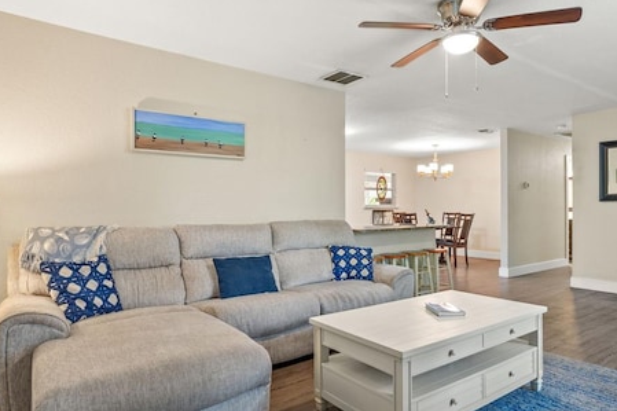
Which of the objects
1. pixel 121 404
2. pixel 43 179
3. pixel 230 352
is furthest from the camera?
pixel 43 179

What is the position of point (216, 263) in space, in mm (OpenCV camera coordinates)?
(-672, 435, 3064)

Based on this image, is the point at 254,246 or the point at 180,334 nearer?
the point at 180,334

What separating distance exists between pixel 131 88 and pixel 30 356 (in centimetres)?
207

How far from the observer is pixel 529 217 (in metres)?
6.37

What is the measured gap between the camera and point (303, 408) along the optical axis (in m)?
2.18

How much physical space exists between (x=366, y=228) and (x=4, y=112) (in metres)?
3.15

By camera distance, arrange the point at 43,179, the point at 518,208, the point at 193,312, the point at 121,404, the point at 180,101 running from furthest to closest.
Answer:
the point at 518,208
the point at 180,101
the point at 43,179
the point at 193,312
the point at 121,404

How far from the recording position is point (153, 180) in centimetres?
334

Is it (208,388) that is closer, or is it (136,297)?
(208,388)

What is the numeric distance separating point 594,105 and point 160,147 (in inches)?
195

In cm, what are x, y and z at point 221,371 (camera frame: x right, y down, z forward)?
(-37, 73, 177)

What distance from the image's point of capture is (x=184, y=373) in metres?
1.70

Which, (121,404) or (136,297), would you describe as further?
(136,297)

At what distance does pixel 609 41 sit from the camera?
291cm

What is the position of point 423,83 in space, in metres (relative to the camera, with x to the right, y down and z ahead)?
(1.17, -1.22, 4.02)

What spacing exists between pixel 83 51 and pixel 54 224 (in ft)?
4.11

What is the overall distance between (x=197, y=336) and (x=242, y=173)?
2.02 metres

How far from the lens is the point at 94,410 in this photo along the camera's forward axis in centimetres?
151

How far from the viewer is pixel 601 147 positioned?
196 inches

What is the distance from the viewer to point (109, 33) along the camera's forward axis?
3.11 meters

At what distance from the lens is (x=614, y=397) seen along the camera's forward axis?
82.4 inches

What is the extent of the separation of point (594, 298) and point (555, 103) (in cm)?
239
